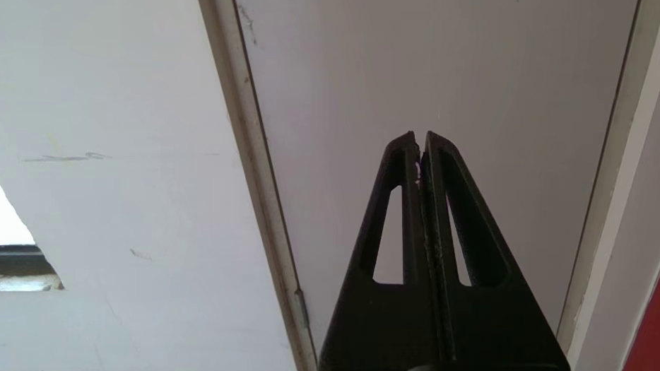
[request] Say which is nearer to the lens: the spot at pixel 22,365 or the plain white door at 435,48.
[reply] The plain white door at 435,48
[request] Depth of the spot at pixel 106,5 from the viewer?
[reply] 59.5 centimetres
[request] From where the camera stands, is the spot at pixel 305,327 or the spot at pixel 527,159 closer?
[reply] The spot at pixel 527,159
[request] Tell me how far into the scene the spot at pixel 266,93 sits, measured from the camera.
[reply] 67.0 centimetres
[request] How far does the camera sit from the spot at pixel 319,281?
[reply] 89.1 centimetres
[request] What's the camera depth reading for the spot at pixel 379,40?
[reply] 59.9 centimetres
[request] How far is the plain white door at 435,48 away from the spot at pixel 266,93?
[reply] 24.7 centimetres
